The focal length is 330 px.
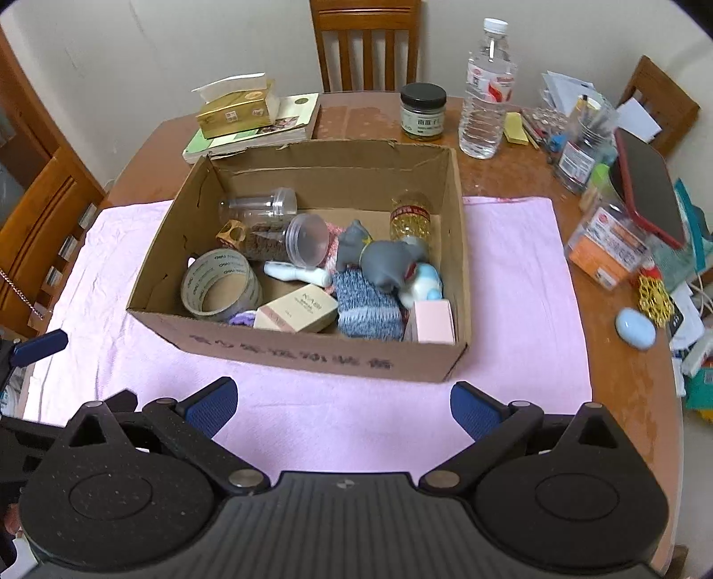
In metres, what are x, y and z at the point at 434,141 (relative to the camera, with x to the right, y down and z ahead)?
(0.144, -0.263, 0.474)

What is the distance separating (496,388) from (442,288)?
0.369ft

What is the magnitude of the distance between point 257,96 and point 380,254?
1.268 ft

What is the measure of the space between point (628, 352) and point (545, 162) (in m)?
0.328

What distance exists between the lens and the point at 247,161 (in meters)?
0.363

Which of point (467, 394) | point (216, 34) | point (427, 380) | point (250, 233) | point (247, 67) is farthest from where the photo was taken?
point (247, 67)

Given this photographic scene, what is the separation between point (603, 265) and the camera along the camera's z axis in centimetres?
29.9

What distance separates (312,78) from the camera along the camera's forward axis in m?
1.112

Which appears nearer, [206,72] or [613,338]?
[613,338]

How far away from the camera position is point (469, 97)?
14.67 inches

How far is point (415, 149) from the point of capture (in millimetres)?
316

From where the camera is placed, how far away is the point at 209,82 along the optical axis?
3.712ft

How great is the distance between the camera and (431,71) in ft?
3.325

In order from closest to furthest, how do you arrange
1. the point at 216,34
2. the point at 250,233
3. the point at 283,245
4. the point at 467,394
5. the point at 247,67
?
1. the point at 467,394
2. the point at 283,245
3. the point at 250,233
4. the point at 216,34
5. the point at 247,67

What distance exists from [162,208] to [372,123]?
1.251 feet

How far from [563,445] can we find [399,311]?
0.252m

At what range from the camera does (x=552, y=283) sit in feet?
1.101

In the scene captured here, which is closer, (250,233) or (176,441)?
(176,441)

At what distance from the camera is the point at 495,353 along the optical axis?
309 mm

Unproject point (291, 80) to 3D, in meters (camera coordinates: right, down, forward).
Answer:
(-0.218, -0.922, 1.122)

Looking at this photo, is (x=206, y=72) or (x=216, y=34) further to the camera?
(x=206, y=72)

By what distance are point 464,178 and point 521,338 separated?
0.806 ft

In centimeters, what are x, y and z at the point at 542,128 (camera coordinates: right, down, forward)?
(36.3, -32.7, 46.9)
